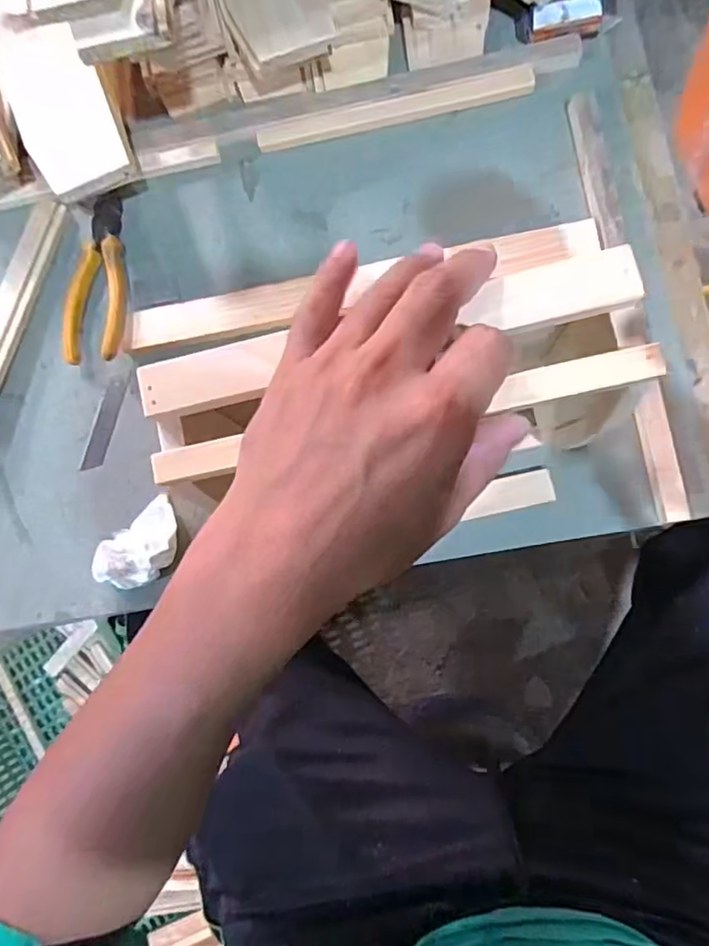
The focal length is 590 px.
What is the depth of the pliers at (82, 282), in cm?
48.2
